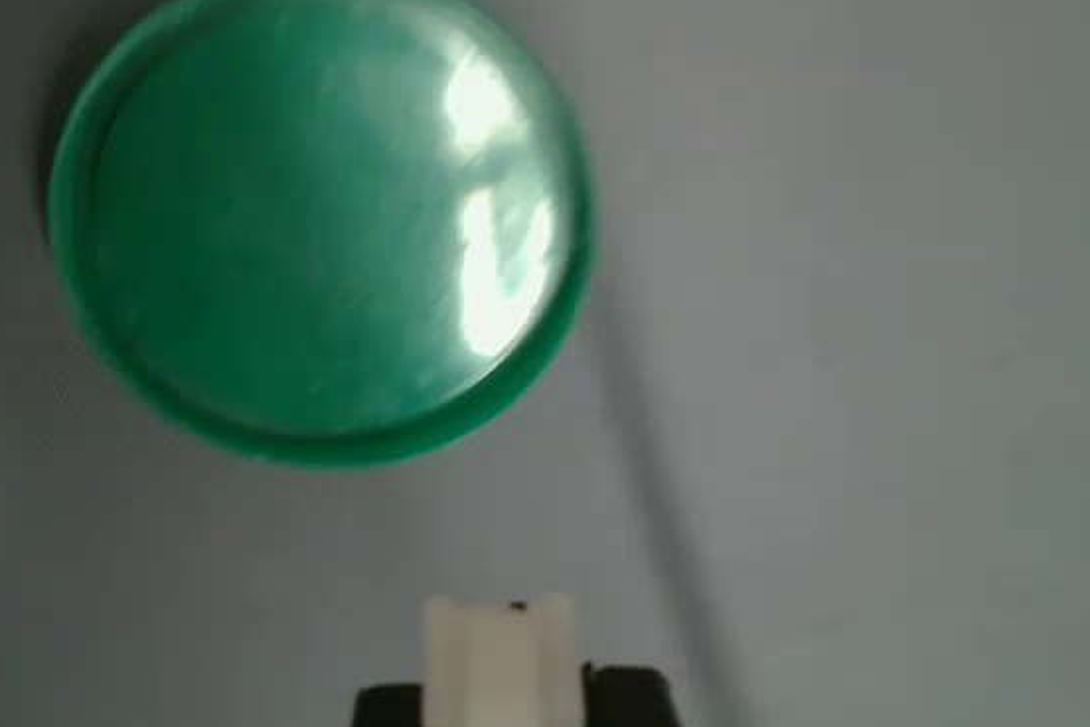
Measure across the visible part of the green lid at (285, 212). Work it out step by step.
Real size ≈ 8.7 cm
Endpoints: (50, 212), (589, 212)
Size in pixels = 589 - 50 = 539 px
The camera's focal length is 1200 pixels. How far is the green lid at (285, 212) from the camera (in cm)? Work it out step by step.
Distance from the camera = focal length × real size / size in pixels = 1200 × 8.7 / 539 = 19.4 cm
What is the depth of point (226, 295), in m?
0.199
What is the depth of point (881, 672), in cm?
24.6
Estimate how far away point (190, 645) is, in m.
0.229
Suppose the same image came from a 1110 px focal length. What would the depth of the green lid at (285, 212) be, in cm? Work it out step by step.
Distance from the camera = focal length × real size / size in pixels = 1110 × 8.7 / 539 = 17.9 cm
